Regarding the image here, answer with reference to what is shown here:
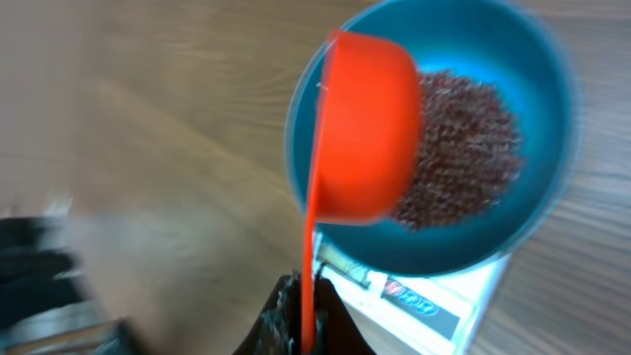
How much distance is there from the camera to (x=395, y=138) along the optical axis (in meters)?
0.095

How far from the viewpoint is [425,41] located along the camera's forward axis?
0.725ft

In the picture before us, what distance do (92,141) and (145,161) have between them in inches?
9.89

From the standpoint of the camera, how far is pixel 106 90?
678mm

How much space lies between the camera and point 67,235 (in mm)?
762

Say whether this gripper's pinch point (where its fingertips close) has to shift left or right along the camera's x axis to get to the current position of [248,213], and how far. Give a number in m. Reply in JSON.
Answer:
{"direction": "left", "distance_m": 0.080}

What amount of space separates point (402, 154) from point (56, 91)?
87.9 centimetres

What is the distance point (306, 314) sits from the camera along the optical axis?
69 mm

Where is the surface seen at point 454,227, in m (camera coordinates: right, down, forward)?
(0.096, 0.035, 0.218)

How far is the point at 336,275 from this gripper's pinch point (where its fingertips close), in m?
0.217

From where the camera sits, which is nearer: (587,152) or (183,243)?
(587,152)

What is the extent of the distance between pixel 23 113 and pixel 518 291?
3.040 ft

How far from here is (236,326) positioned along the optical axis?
1.316 ft

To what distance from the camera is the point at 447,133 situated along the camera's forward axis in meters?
0.219

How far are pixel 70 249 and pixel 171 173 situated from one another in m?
0.450

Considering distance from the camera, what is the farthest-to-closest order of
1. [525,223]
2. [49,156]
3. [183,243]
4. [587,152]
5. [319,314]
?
[49,156] → [183,243] → [587,152] → [525,223] → [319,314]

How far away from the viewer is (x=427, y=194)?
22.7 centimetres

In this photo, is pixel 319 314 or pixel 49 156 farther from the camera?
pixel 49 156

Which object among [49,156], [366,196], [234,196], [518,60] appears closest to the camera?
[366,196]

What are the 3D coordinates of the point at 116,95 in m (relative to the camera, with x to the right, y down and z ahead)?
(-0.400, -0.165, 0.647)

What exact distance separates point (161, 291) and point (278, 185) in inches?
11.68

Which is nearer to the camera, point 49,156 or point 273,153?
point 273,153

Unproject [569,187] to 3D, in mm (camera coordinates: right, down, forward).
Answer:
(177, 8, 218)

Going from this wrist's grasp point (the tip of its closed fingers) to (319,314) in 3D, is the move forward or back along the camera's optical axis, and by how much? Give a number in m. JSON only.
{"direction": "back", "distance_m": 0.026}

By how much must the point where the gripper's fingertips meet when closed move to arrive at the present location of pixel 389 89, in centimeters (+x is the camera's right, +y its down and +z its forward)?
(2.3, -6.1, 0.1)

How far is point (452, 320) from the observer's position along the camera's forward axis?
23.9 cm

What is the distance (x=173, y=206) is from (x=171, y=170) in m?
0.059
